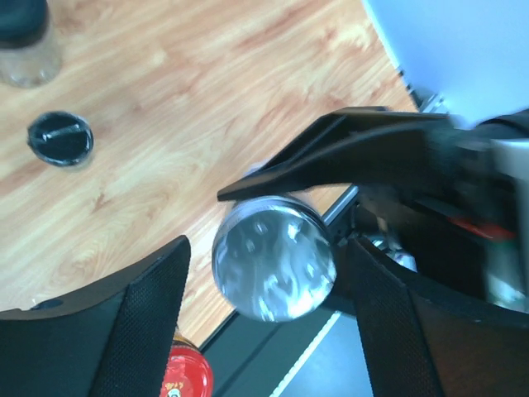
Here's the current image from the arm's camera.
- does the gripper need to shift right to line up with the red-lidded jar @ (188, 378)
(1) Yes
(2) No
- (2) No
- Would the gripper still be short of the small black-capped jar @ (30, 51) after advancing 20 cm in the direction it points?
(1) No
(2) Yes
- (1) No
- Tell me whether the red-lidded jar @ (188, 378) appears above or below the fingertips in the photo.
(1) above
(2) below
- (2) below
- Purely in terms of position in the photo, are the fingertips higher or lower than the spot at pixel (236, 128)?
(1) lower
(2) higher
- (1) lower
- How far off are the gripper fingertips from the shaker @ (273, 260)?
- 0.8 cm.
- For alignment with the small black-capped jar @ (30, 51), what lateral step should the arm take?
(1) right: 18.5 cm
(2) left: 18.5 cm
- (2) left: 18.5 cm
